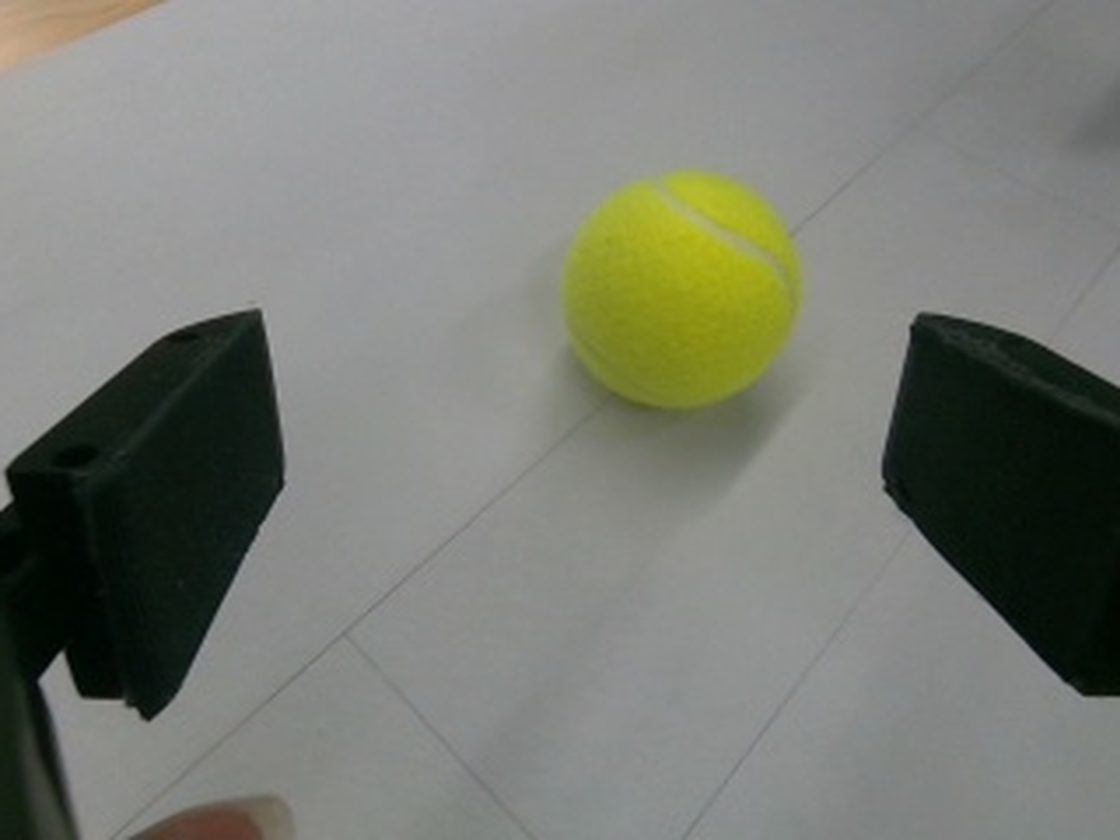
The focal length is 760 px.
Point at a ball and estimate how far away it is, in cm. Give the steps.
Position in the image: (684, 292)
Edge pixels: (565, 290), (799, 290)
Apparent size = 799 - 565 = 234 px
True size ≈ 6.2 cm
Distance = focal length * true size / apparent size = 760 * 6.2 / 234 = 20.1 cm
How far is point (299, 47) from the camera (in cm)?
33.9
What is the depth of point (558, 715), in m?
0.184
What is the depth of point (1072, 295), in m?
0.272
